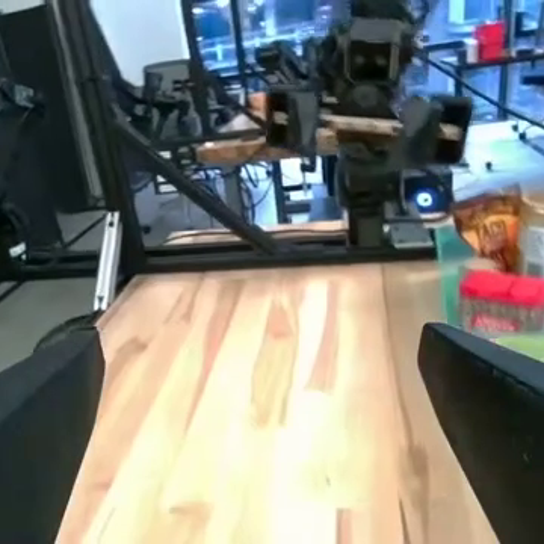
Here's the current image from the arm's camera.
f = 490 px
* **the small patterned red-edged box at (503, 302) ahead of fingertips along the tool axis (cm):** 28.2
